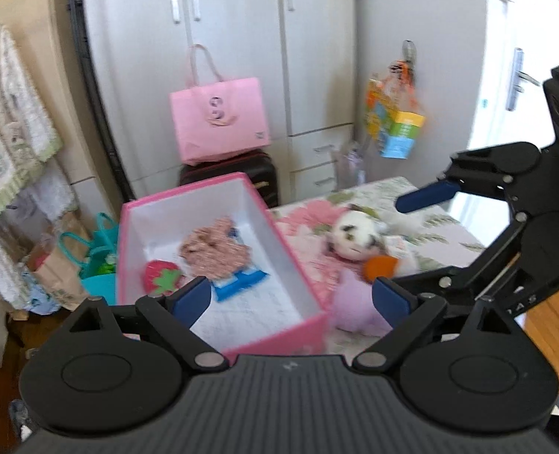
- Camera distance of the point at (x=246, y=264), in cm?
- 40.2 cm, roughly.
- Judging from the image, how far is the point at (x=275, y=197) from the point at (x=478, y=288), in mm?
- My estimate is 941 mm.
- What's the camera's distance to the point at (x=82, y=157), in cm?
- 92.2 cm or so.
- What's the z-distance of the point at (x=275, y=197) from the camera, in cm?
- It's about 103.8 cm away.
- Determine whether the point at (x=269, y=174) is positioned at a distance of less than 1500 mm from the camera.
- yes
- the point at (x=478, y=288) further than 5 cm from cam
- yes
